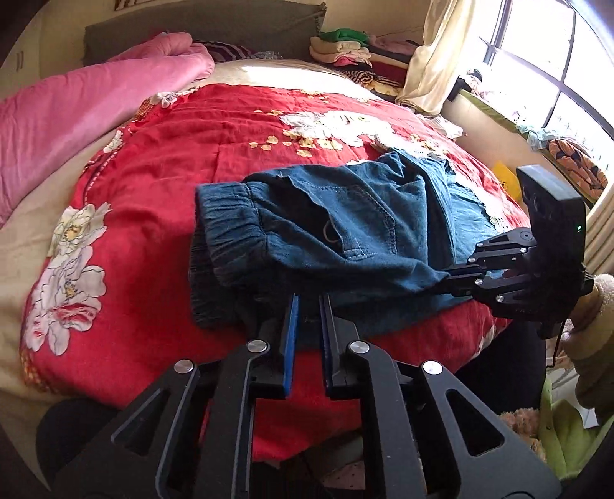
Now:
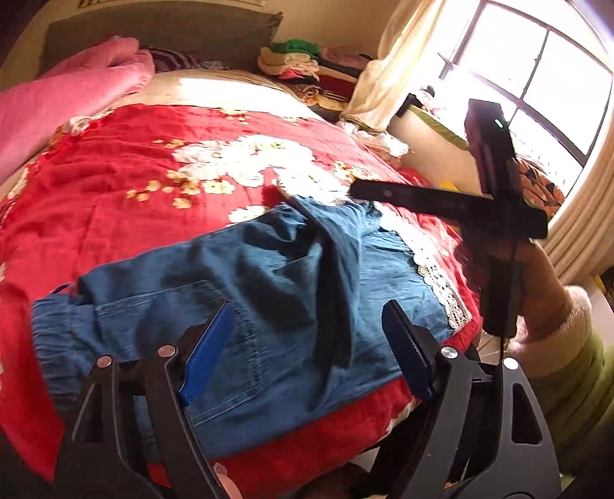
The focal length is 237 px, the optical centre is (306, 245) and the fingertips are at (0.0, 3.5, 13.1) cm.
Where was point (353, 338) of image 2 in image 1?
[454, 252]
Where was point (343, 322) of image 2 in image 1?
[447, 237]
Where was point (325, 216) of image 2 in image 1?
[420, 163]
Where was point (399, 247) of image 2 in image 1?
[474, 199]
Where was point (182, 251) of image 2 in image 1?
[331, 170]
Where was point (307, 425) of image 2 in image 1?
[432, 317]
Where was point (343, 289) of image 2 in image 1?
[445, 213]
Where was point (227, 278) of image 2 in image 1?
[370, 186]
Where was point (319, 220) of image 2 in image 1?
[418, 164]
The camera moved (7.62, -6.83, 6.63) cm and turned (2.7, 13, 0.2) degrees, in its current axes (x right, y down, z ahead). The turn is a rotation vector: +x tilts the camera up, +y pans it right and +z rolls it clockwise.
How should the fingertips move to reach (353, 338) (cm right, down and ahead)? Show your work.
Same point in image 1: (454, 252)
Lens distortion: too large to triangulate
Estimated depth ≈ 20.4 cm
Right of the camera ≈ 4.3 cm
Down from the camera ≈ 8.7 cm
From the fingertips = (right, down, depth) - fingertips = (4.3, 8.7, 20.4) - (0.0, 3.5, 13.1) = (4.3, 5.2, 7.3) cm
Between the fingers? no
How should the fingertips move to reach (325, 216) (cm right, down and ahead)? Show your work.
Same point in image 1: (420, 163)
Lens distortion: too large to triangulate
Estimated depth ≈ 27.0 cm
Right of the camera = (x - centre x) · depth / focal length = (325 - 306) · 27.0 / 237 = 2.2 cm
Down from the camera = (y - centre y) · depth / focal length = (216 - 245) · 27.0 / 237 = -3.3 cm
From the fingertips = (right, down, depth) - fingertips = (2.2, -3.3, 27.0) - (0.0, 3.5, 13.1) = (2.2, -6.8, 13.9) cm
Between the fingers? no
